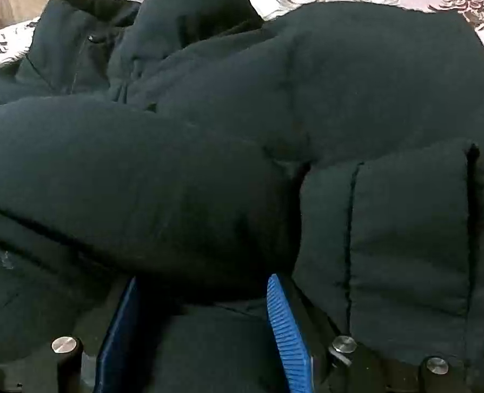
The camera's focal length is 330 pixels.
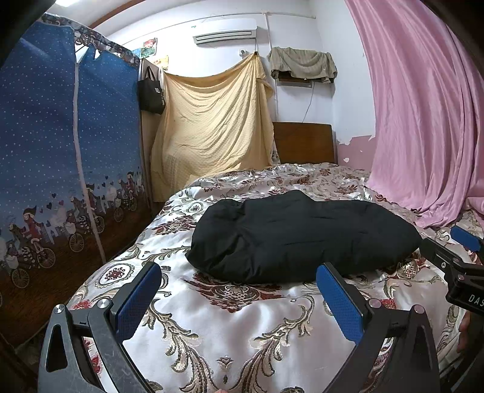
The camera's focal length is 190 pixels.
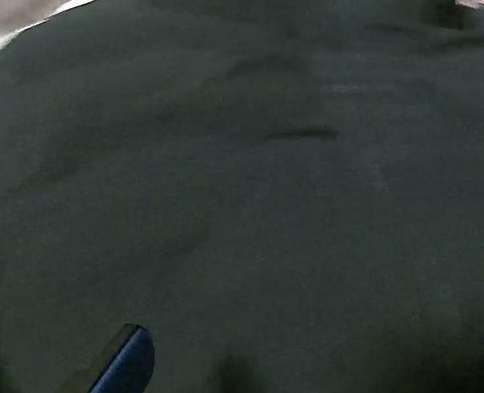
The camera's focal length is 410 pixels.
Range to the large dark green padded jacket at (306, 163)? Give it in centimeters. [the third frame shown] 19.9
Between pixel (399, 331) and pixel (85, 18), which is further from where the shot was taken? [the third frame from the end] pixel (85, 18)
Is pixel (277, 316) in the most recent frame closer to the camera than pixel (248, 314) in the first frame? No.
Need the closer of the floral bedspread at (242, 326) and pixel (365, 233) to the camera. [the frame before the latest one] floral bedspread at (242, 326)
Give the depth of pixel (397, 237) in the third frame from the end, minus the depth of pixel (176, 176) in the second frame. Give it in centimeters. -136.6
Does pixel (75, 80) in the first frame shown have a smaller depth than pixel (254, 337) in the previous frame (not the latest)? No.
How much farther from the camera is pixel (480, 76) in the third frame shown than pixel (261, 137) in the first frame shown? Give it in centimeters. 9.6
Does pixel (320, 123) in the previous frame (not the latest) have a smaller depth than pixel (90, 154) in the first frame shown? No.
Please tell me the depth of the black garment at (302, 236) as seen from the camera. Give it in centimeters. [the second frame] 30.9
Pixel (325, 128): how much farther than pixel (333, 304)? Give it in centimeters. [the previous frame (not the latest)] 174.3
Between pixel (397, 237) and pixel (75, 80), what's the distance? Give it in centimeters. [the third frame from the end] 24.3
